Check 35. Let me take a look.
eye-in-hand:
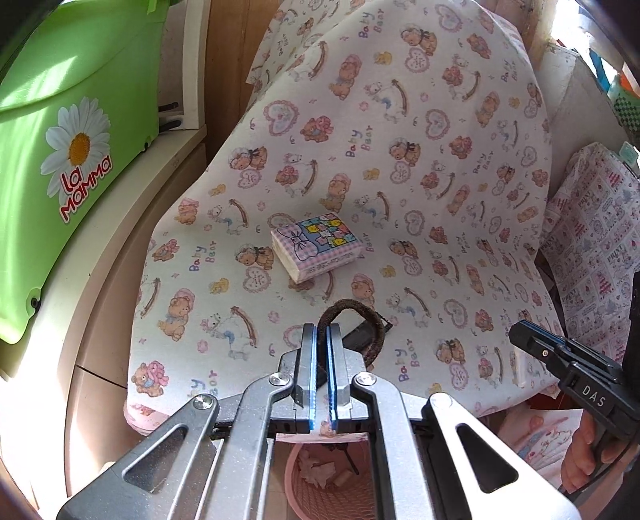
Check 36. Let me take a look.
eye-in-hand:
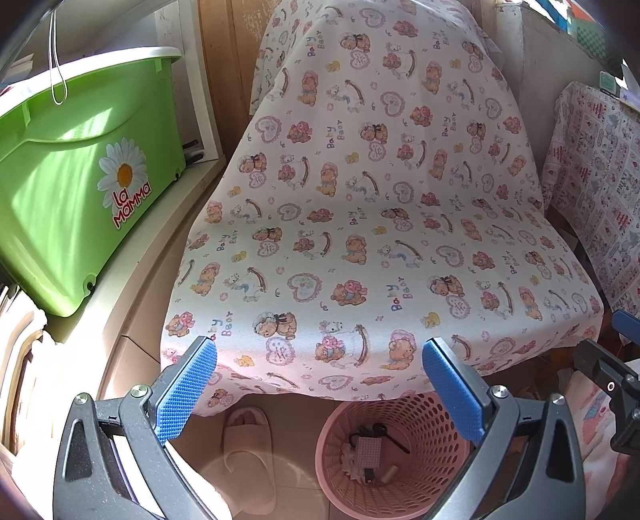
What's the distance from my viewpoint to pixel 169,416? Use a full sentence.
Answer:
Pixel 169,416 has a depth from the camera of 6.0 cm.
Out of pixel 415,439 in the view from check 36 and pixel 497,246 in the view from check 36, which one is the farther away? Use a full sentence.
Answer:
For pixel 415,439 in the view from check 36 versus pixel 497,246 in the view from check 36, the deeper object is pixel 415,439 in the view from check 36.
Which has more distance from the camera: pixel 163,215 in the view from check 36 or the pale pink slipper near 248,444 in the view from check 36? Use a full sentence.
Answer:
Of the pale pink slipper near 248,444 in the view from check 36 and pixel 163,215 in the view from check 36, the one sitting further away is the pale pink slipper near 248,444 in the view from check 36.
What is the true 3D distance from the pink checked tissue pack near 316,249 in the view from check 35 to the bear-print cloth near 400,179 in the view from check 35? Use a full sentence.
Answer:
The bear-print cloth near 400,179 in the view from check 35 lies at a distance from the pink checked tissue pack near 316,249 in the view from check 35 of about 13.8 cm.
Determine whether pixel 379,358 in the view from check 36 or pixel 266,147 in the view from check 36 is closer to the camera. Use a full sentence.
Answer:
When pixel 379,358 in the view from check 36 and pixel 266,147 in the view from check 36 are compared by distance to the camera, the closer is pixel 379,358 in the view from check 36.
